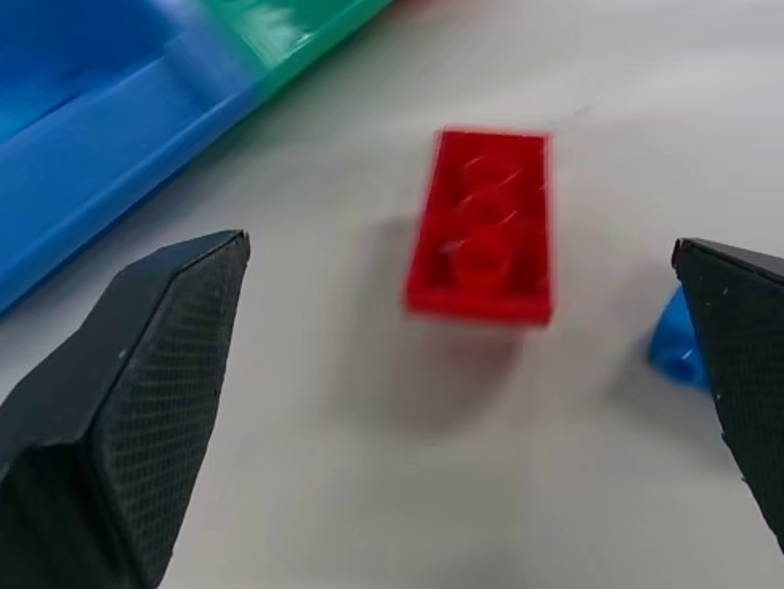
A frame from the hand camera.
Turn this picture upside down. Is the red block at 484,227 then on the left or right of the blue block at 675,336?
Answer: Right.
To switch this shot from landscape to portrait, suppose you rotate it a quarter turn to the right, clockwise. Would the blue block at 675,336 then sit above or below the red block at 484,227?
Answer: Below.
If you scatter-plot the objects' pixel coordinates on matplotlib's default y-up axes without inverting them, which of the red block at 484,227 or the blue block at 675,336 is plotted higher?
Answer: The blue block.
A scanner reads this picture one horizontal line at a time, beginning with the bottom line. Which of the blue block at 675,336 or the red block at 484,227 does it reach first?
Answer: The blue block.
